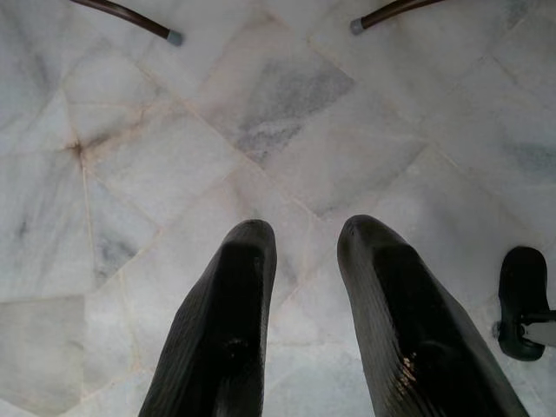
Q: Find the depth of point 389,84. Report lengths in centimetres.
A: The camera is separated from point 389,84 by 67.7 cm.
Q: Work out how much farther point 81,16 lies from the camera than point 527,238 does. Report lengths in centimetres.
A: The extra depth of point 81,16 over point 527,238 is 17.9 cm.
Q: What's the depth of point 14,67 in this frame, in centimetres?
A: From the lens, point 14,67 is about 82.8 cm away.
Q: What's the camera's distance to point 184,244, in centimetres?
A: The photo places point 184,244 at a depth of 71.6 cm.
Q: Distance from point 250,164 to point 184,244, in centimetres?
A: A string stretched from point 184,244 to point 250,164 would measure 21.2 cm.
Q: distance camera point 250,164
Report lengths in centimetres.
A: The z-distance from the camera to point 250,164 is 70.4 cm.
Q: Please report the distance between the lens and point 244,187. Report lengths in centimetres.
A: Seen from the camera, point 244,187 lies at a depth of 70.3 cm.
